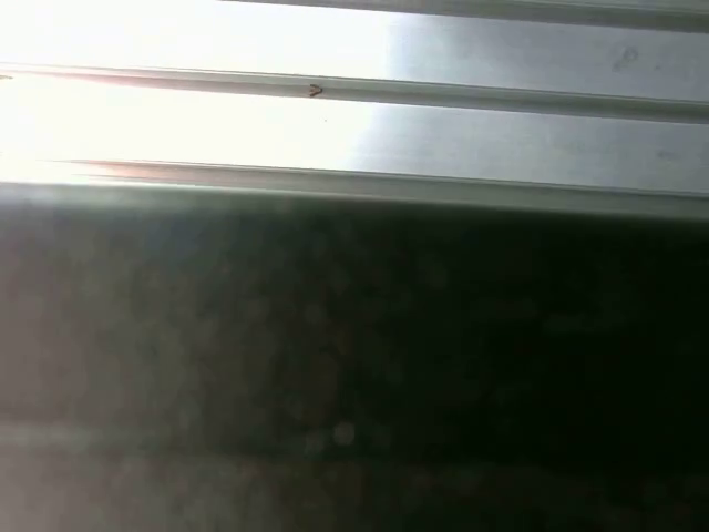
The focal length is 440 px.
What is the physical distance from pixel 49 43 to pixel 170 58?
0.165 feet

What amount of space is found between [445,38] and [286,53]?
0.068 metres

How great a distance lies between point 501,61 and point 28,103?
0.199 m

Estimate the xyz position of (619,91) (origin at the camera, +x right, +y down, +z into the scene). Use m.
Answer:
(0.115, -0.077, 0.186)

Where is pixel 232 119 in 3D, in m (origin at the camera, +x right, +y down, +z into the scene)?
(-0.050, -0.063, 0.183)

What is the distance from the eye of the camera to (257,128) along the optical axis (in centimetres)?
18.3

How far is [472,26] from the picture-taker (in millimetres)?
186

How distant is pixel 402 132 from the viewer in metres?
0.184

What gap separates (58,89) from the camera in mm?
181

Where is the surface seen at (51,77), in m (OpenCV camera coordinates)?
(-0.125, -0.081, 0.181)

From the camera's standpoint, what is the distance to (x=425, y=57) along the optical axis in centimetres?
18.6

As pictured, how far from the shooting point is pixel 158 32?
0.599ft

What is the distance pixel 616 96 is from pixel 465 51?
0.068 metres

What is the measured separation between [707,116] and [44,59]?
281 millimetres

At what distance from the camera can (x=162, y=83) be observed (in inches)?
7.22

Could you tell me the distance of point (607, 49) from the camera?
18.7 centimetres

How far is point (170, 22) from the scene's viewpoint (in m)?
0.183

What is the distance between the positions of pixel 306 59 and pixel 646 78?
0.146m
